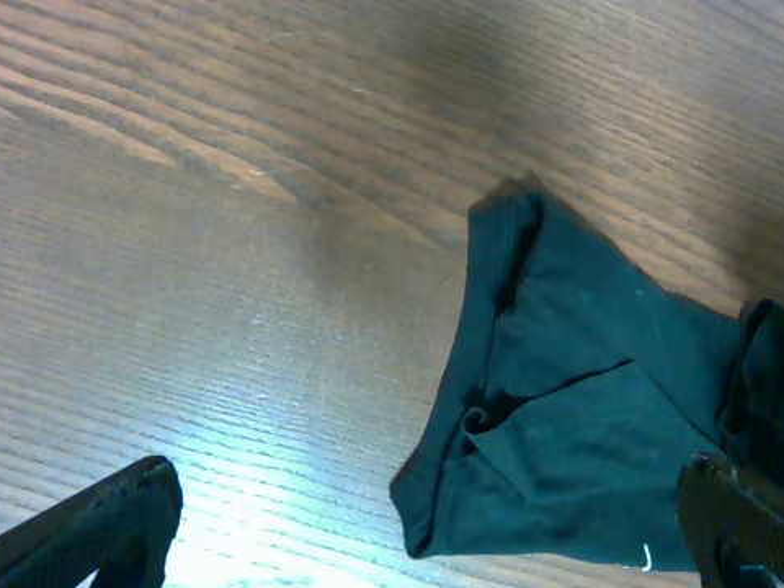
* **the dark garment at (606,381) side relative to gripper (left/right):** Right
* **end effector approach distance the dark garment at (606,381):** 18 cm
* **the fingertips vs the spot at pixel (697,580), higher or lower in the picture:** Higher
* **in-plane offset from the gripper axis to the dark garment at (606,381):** Right 10 cm; down 10 cm
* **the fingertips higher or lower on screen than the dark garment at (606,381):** Lower
